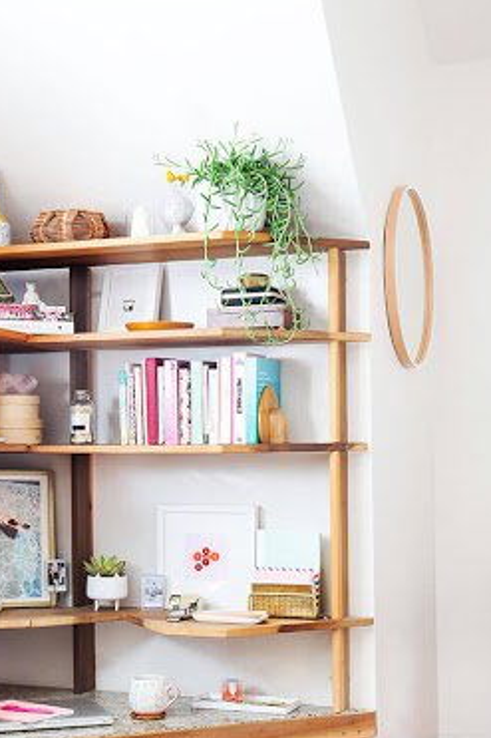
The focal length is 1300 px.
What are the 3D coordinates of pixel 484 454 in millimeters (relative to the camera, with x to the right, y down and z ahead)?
(775, 278, 4232)

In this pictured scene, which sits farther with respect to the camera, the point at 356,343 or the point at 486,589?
the point at 486,589

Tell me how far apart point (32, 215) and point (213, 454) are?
0.88 metres

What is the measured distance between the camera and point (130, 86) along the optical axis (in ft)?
11.3

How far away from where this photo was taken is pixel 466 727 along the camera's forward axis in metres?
4.19

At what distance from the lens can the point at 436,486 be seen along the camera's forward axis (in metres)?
4.27

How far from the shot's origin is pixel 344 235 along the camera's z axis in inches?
140

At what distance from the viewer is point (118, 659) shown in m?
3.79

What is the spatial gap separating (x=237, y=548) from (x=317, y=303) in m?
0.71

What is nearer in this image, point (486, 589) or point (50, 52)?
point (50, 52)

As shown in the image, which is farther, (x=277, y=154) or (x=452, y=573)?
(x=452, y=573)

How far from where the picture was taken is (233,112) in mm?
3400

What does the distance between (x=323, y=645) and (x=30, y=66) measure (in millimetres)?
1737

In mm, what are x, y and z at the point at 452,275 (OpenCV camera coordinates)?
(677, -304, 4308)

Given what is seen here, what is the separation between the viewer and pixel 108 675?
12.5 ft

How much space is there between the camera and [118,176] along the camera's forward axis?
367 cm

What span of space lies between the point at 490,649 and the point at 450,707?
0.23 m

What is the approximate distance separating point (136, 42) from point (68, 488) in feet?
4.28

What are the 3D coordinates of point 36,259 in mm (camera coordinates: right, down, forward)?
(-594, -309, 3742)

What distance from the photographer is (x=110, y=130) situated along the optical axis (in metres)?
3.57

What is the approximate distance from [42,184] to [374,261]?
0.98 meters
